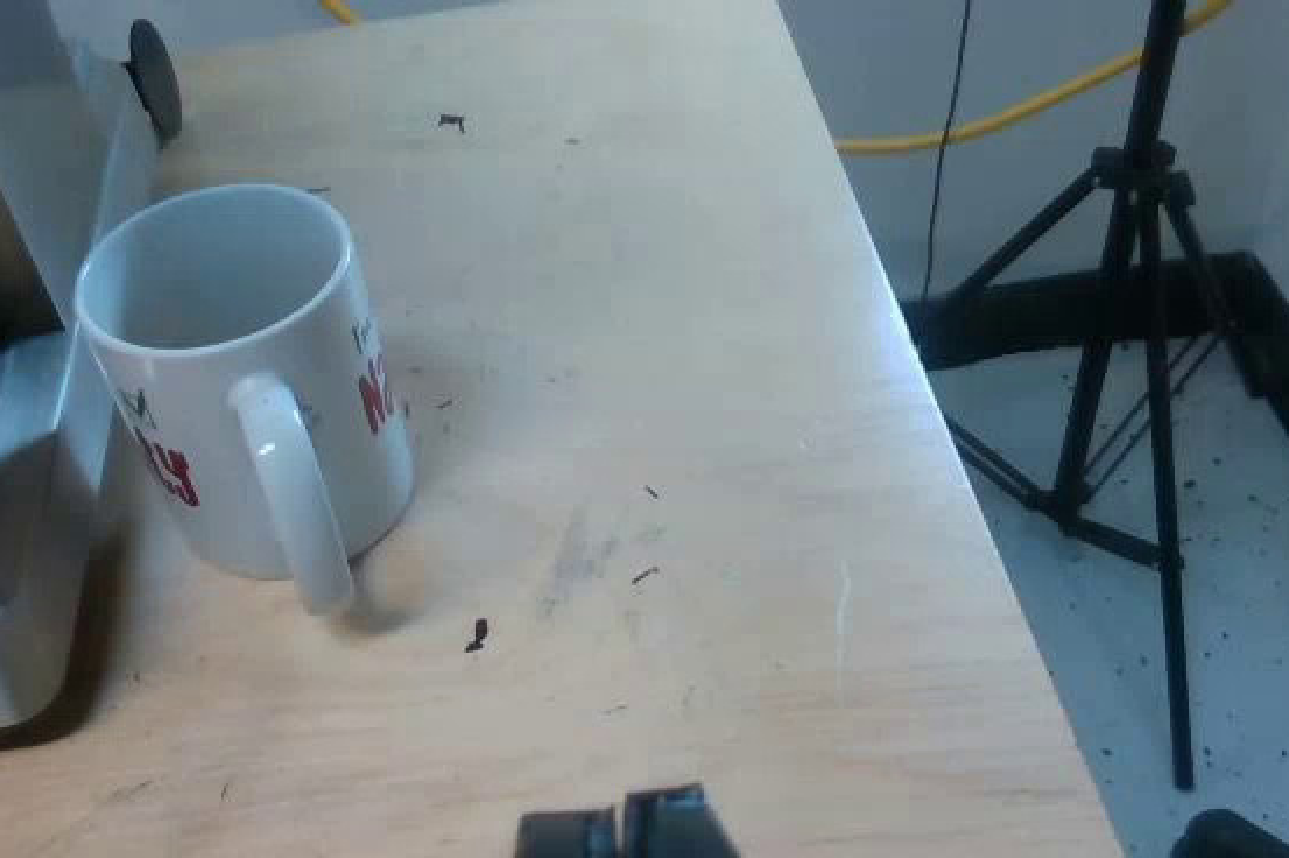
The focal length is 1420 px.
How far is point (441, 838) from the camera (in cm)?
39.4
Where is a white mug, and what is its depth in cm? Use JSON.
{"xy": [224, 313], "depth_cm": 46.5}
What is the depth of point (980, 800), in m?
0.39
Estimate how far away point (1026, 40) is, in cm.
128.1
